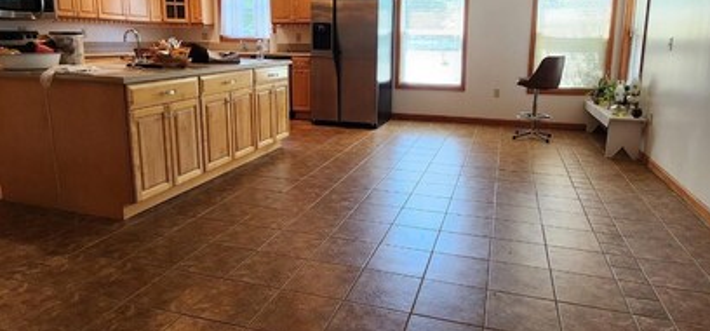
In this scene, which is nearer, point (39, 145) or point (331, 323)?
point (331, 323)

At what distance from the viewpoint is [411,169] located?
13.8 feet

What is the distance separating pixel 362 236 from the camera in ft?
9.28

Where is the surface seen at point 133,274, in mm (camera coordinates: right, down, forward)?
(-1090, 527, 2367)

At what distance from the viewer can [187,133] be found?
338 centimetres

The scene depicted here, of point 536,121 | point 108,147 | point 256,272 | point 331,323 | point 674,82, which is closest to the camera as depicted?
point 331,323

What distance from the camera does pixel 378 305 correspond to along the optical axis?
83.2 inches

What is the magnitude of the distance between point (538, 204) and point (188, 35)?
20.0 ft

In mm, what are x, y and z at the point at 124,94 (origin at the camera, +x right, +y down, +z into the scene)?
(-1378, -428, 2791)

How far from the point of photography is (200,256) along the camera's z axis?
2557mm

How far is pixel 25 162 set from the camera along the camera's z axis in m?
3.21

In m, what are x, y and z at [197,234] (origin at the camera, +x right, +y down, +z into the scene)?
(-0.93, 0.40, 2.84)

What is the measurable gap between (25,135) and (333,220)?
7.03 ft

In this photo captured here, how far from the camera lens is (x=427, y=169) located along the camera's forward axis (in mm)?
4224

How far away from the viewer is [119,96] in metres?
2.81

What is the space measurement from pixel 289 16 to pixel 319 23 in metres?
0.82

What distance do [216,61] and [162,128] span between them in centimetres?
112

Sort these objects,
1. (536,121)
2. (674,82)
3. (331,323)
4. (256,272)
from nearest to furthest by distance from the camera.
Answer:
(331,323), (256,272), (674,82), (536,121)

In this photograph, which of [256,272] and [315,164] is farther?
[315,164]

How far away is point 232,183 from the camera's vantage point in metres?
3.79

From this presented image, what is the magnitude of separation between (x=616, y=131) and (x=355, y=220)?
304 centimetres

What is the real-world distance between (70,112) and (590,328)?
122 inches

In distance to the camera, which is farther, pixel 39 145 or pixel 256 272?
pixel 39 145
